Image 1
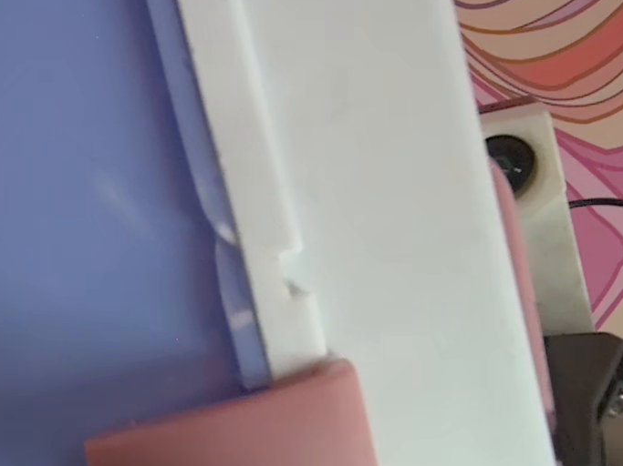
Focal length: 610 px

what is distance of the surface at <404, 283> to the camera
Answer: 11.0 cm.
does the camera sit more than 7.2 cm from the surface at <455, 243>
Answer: Yes.
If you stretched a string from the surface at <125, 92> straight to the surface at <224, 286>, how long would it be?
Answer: 3.3 cm.
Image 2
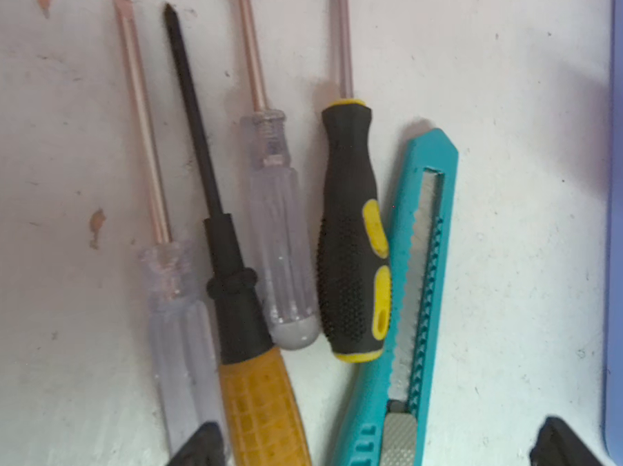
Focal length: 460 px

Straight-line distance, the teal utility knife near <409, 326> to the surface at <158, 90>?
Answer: 11.9 cm.
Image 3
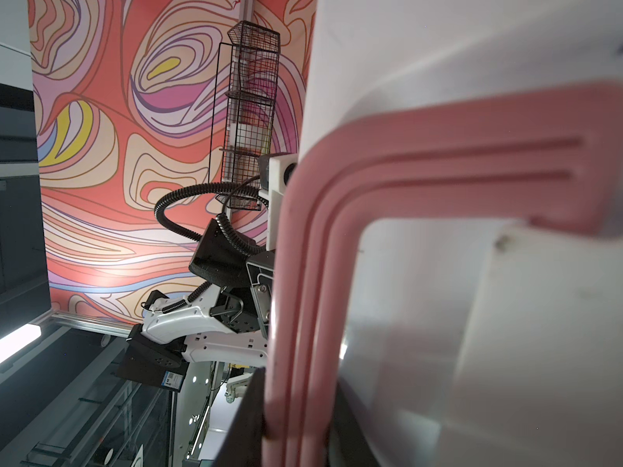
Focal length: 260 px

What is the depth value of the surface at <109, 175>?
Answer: 71.9 cm.
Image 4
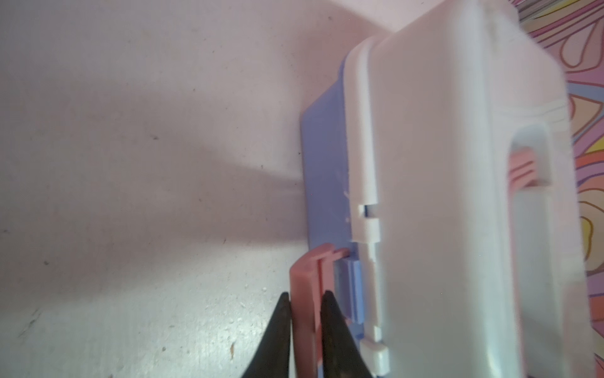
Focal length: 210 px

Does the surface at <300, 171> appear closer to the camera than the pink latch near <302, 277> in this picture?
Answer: No.
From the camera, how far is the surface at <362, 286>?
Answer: 11.1 cm.
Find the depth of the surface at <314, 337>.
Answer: 8.6 cm.
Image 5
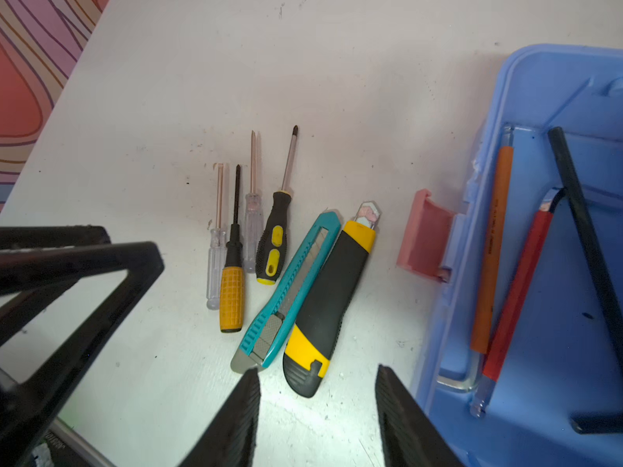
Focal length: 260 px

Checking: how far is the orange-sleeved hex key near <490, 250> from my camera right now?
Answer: 20.5 cm.
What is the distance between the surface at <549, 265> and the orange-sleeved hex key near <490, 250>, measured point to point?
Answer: 4.5 cm.
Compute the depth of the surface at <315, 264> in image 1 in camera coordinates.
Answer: 10.4 cm.
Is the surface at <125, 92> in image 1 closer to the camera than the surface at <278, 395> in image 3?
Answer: No.
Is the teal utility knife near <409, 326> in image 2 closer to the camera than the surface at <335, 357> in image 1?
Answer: No.
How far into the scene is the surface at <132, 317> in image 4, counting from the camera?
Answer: 12.3 cm.
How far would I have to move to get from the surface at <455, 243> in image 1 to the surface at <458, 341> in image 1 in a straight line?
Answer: 1.6 cm.
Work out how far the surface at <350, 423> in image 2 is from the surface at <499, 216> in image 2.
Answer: 10.4 cm.
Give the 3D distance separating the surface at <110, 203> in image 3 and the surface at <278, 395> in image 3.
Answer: 90.6 cm.
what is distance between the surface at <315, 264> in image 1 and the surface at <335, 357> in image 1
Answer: 1.5 cm.
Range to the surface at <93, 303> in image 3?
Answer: 81.5 cm.
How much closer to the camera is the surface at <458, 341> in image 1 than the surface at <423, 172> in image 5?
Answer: 12.9 cm.
